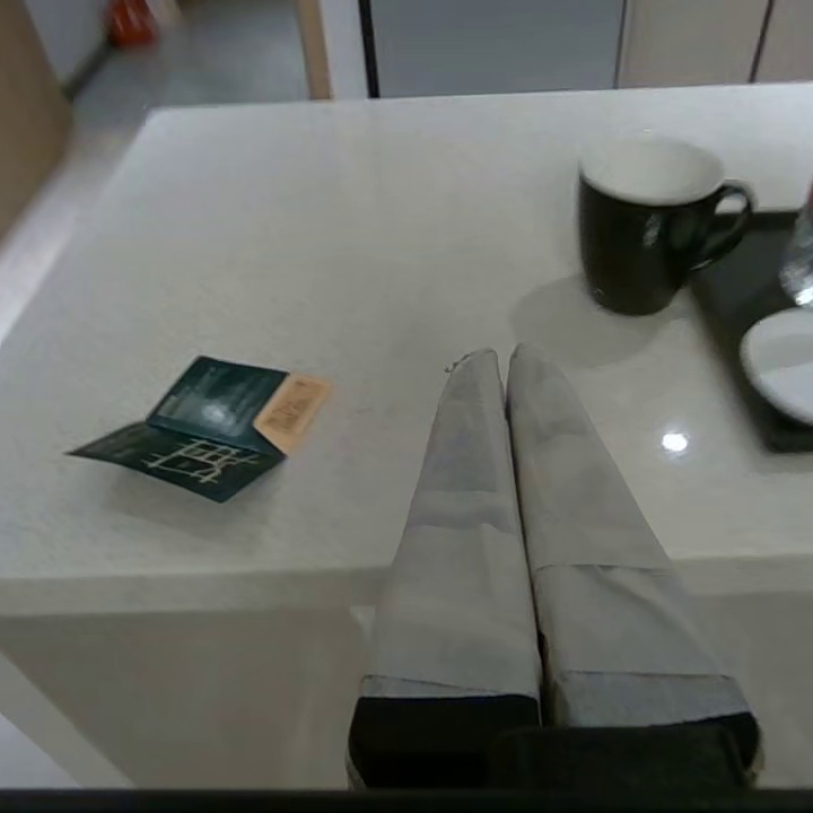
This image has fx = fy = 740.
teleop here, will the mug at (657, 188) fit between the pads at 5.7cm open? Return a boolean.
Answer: False
